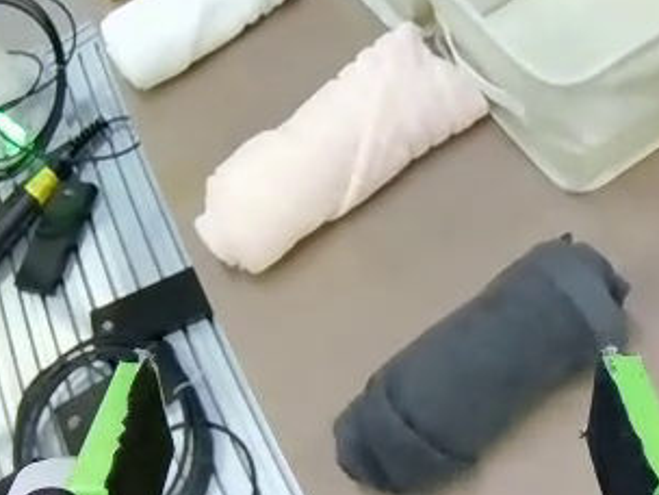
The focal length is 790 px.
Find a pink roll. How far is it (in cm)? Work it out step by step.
Location: (397, 103)
Endpoints: (204, 238), (452, 63)
Apparent span = √((452 - 204)² + (238 - 63)²) = 304 px
Actual span ≈ 24.0 cm
Depth = focal length × actual span / apparent span = 790 × 24.0 / 304 = 62.4 cm
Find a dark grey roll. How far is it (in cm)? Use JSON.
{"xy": [432, 409], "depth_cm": 45.1}
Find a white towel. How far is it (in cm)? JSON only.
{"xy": [191, 11], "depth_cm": 74.4}
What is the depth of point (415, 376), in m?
0.46
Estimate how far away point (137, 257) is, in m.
0.85
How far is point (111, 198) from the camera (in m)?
0.92
